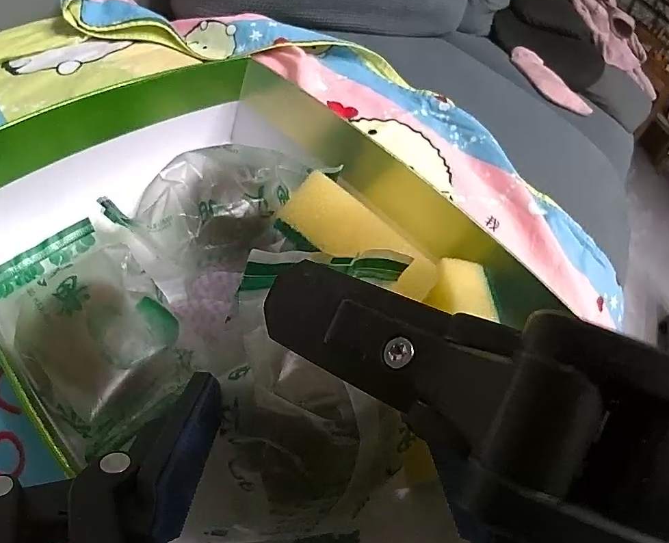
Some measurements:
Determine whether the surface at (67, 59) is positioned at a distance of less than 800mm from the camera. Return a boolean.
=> True
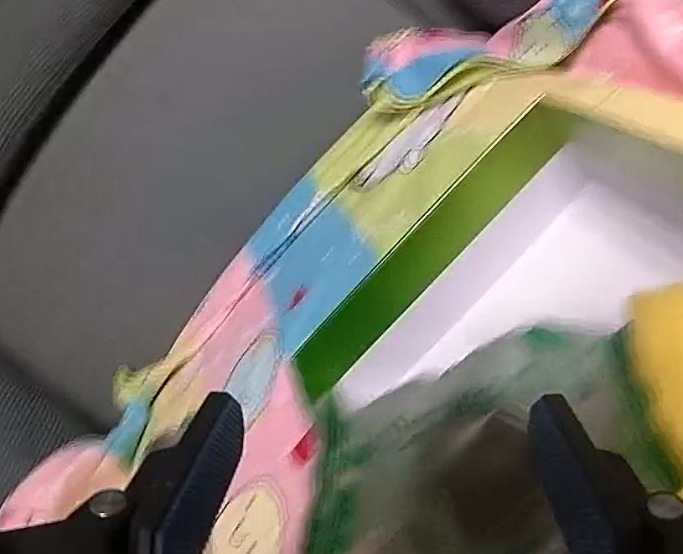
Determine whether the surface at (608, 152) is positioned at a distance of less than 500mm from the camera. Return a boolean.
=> True
